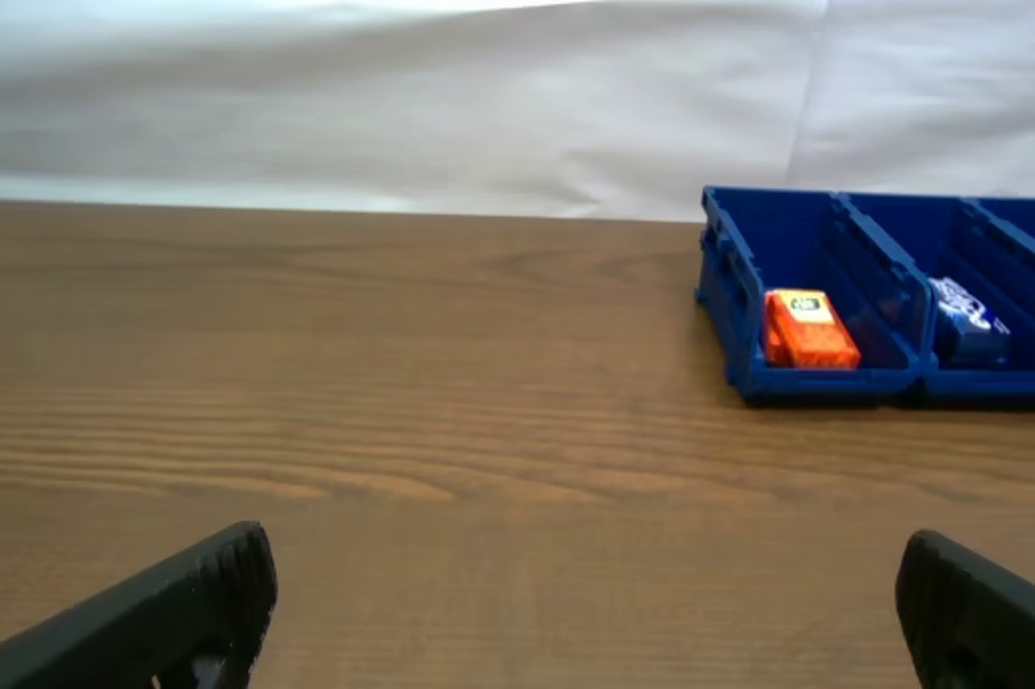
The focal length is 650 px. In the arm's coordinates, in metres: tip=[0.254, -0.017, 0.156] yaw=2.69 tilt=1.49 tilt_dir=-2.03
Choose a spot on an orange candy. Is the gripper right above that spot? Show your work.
Orange candy: at (809, 329)
Going straight down, the gripper lands: below the image
Offset right in the image ≈ 0.128 m
Offset up in the image ≈ 0.269 m
Image right, in the arm's axes = (cos(yaw), sin(yaw)) = (cos(2.69), sin(2.69)) = (-0.900, 0.436)
Image up, in the arm's axes = (-sin(yaw), cos(yaw)) = (-0.436, -0.900)
Move = offset right · image right + offset up · image up = 0.128 · (-0.900, 0.436) + 0.269 · (-0.436, -0.900) = (-0.232, -0.186) m
New position = tip + move = (0.254, -0.017) + (-0.232, -0.186) = (0.022, -0.203) m
Distance to move = √((-0.232)² + (-0.186)²) = 0.297 m
Lined up (within 0.02 m)? 0.297 ≥ 0.02, so no
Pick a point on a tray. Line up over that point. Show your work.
Tray: at (749, 349)
Going straight down, the gripper lands: below the image
Offset right in the image ≈ 0.090 m
Offset up in the image ≈ 0.249 m
Image right, in the arm's axes = (cos(yaw), sin(yaw)) = (cos(2.69), sin(2.69)) = (-0.900, 0.436)
Image up, in the arm's axes = (-sin(yaw), cos(yaw)) = (-0.436, -0.900)
Move = offset right · image right + offset up · image up = 0.090 · (-0.900, 0.436) + 0.249 · (-0.436, -0.900) = (-0.190, -0.185) m
New position = tip + move = (0.254, -0.017) + (-0.190, -0.185) = (0.064, -0.202) m
Distance to move = √((-0.190)² + (-0.185)²) = 0.265 m
Lined up to begin with (within 0.02 m)? 0.265 ≥ 0.02, so no
